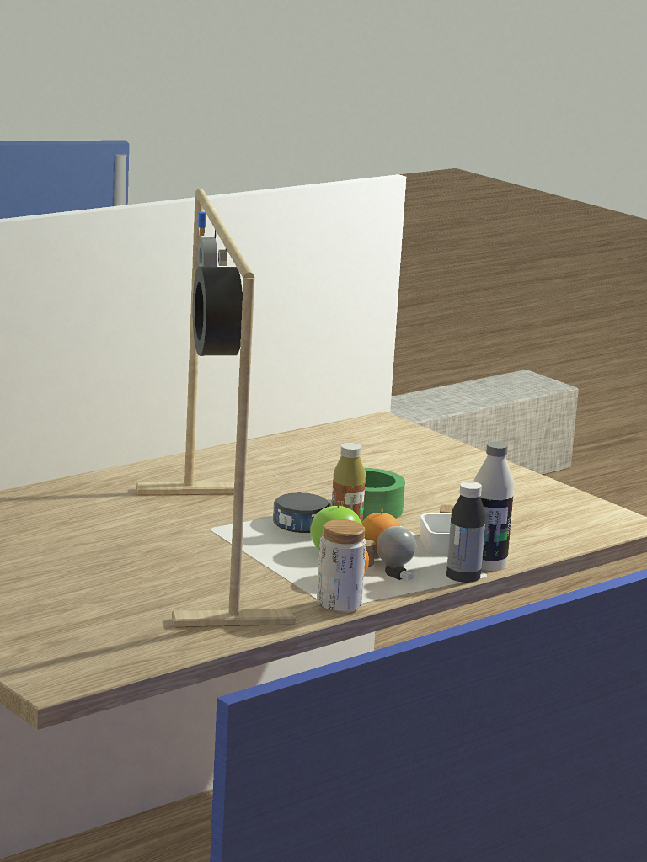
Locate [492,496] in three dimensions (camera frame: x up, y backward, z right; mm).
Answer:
(-92, -2931, 238)

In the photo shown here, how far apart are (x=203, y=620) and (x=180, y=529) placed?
0.36m

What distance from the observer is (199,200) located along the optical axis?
118.74 inches

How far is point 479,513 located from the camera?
2.90m

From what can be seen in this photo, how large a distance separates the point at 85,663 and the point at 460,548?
590mm

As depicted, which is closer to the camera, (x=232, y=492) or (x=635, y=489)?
(x=232, y=492)

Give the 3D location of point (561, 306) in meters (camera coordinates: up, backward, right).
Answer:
(0.416, -6.970, 0.796)

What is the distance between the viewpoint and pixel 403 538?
293.5cm

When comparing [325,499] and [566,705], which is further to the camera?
[325,499]

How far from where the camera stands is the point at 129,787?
351.1 cm

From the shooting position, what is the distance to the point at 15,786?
3.35 metres

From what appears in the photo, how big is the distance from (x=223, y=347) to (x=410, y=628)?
70.02 inches

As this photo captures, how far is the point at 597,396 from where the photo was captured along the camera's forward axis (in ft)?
19.73

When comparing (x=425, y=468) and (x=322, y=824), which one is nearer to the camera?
(x=322, y=824)

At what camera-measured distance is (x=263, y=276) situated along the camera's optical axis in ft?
11.12

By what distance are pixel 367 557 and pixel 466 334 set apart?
3.74m

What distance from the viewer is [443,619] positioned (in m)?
4.41
